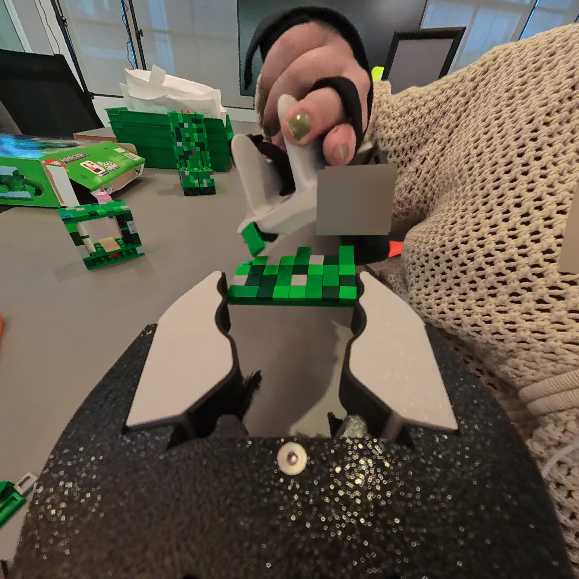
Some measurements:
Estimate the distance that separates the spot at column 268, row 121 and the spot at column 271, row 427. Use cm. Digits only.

21.0

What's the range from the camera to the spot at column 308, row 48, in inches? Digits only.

5.7

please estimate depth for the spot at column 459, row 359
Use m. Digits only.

0.076

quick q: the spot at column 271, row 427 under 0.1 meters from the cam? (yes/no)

no

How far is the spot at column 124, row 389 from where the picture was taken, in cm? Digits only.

6.7

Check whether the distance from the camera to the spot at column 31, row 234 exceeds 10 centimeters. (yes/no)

yes

